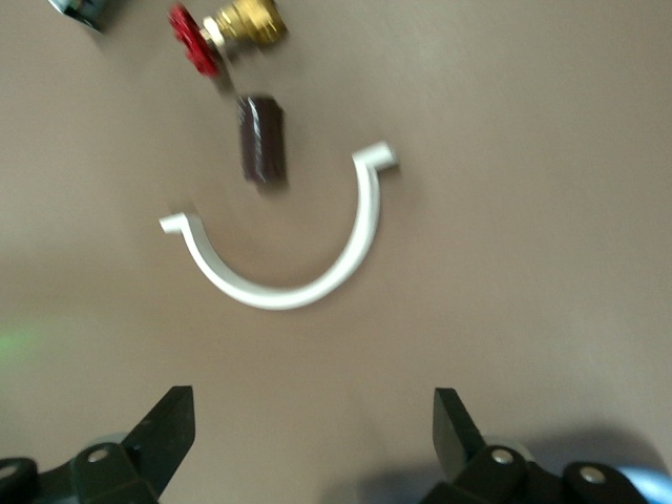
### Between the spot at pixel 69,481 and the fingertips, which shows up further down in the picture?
the spot at pixel 69,481

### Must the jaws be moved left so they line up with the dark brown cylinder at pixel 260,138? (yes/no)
yes

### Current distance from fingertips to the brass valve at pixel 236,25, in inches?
10.8 in

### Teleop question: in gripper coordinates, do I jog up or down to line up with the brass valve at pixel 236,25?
up

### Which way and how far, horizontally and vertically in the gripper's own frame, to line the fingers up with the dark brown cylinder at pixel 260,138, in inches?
1.9 in to the left and 5.4 in up

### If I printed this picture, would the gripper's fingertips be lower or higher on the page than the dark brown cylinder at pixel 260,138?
lower

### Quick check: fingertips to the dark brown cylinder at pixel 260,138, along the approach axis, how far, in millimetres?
148 mm

